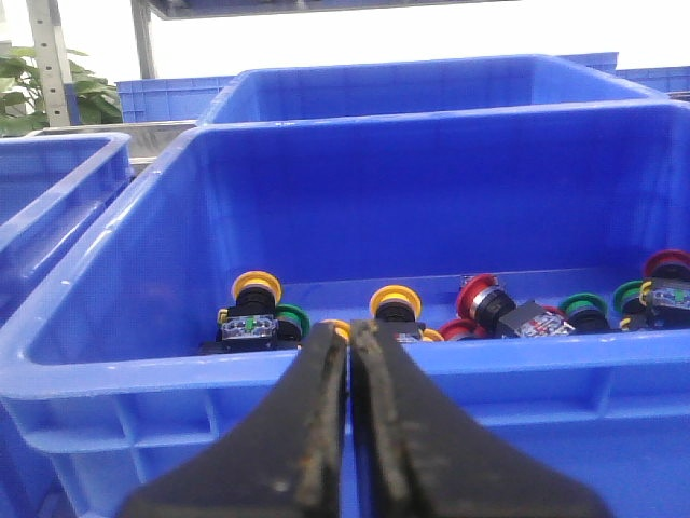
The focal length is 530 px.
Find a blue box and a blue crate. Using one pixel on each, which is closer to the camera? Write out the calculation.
Blue box: pixel (475, 83), depth ≈ 76.0 cm
Blue crate: pixel (556, 196), depth ≈ 48.2 cm
Compare the depths: 48.2 < 76.0
Answer: blue crate
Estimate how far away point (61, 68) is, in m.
1.28
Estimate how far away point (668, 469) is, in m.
0.20
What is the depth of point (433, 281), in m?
0.51
